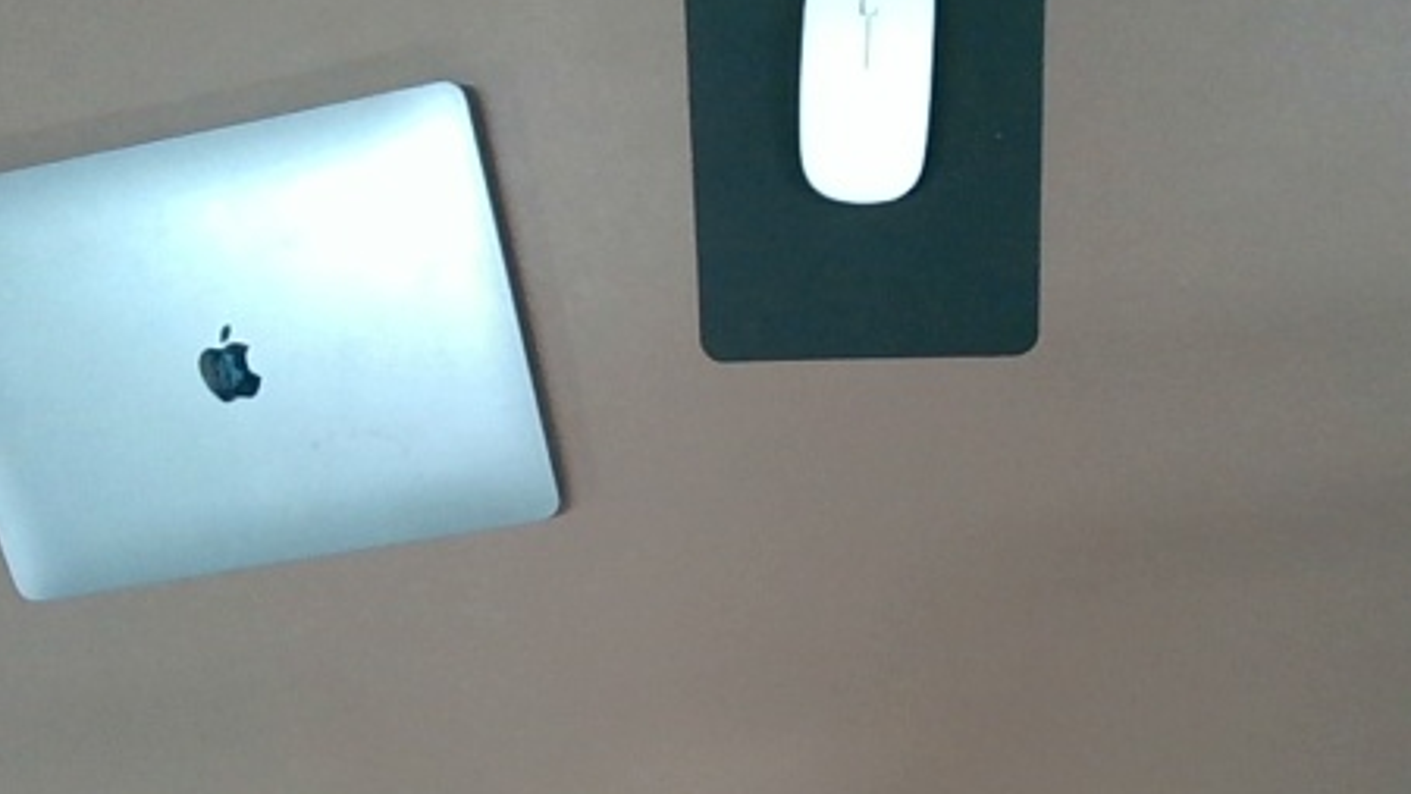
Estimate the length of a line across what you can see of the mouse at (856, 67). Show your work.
True span ≈ 5.9 cm
Edges: (799, 64), (931, 72)
Span in the image = sqrt((931 - 799)^2 + (72 - 64)^2) = 132 px
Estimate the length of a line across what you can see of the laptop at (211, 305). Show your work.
True span ≈ 21.1 cm
Edges: (177, 139), (264, 563)
Span in the image = sqrt((264 - 177)^2 + (563 - 139)^2) = 433 px
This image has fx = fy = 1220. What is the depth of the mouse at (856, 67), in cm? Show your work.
Distance = focal length * true span / span in the image = 1220 * 5.9 / 132 = 54.5 cm
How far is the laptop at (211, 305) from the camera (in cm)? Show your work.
Distance = focal length * true span / span in the image = 1220 * 21.1 / 433 = 59.5 cm
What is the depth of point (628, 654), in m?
0.65
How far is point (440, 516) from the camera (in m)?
0.62
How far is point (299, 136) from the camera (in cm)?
57.2
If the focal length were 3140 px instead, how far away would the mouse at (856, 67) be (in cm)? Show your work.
Distance = focal length * true span / span in the image = 3140 * 5.9 / 132 = 140.3 cm
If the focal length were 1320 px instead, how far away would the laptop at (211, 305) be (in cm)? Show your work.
Distance = focal length * true span / span in the image = 1320 * 21.1 / 433 = 64.3 cm
